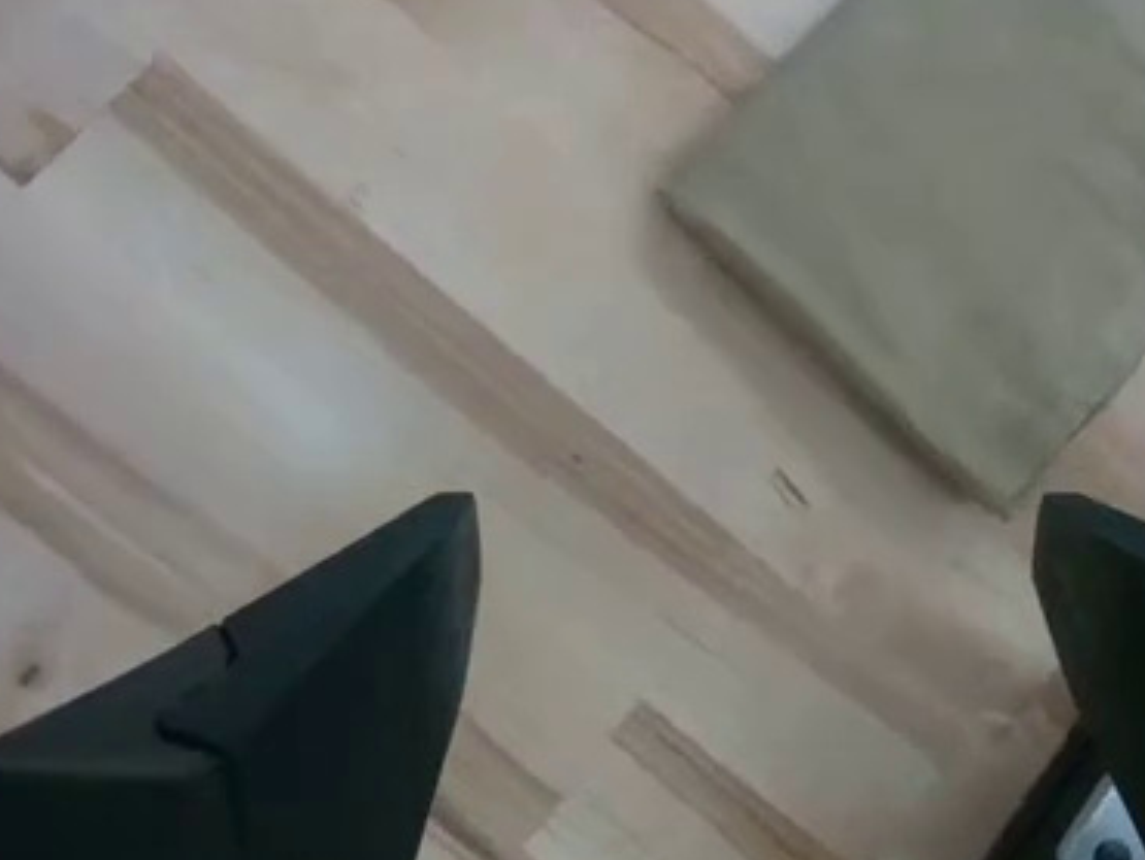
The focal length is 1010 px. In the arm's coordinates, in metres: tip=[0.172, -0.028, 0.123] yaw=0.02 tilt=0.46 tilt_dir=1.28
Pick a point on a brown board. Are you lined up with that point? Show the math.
Brown board: pixel (1103, 153)
Spot straight below the gripper: (650, 489)
Gap right in the image ≈ 0.121 m
Gap up in the image ≈ 0.090 m
Image right, in the arm's axes = (cos(yaw), sin(yaw)) = (cos(0.02), sin(0.02)) = (1.000, 0.020)
Image up, in the arm's axes = (-sin(yaw), cos(yaw)) = (-0.020, 1.000)
Move = gap right × image right + gap up × image up = 0.121 × (1.000, 0.020) + 0.090 × (-0.020, 1.000) = (0.119, 0.092) m
Target = tip + move = (0.172, -0.028) + (0.119, 0.092) = (0.291, 0.064) m
Distance to move = √(0.119² + 0.092²) = 0.150 m
Lined up (within 0.02 m)? 0.150 ≥ 0.02, so no
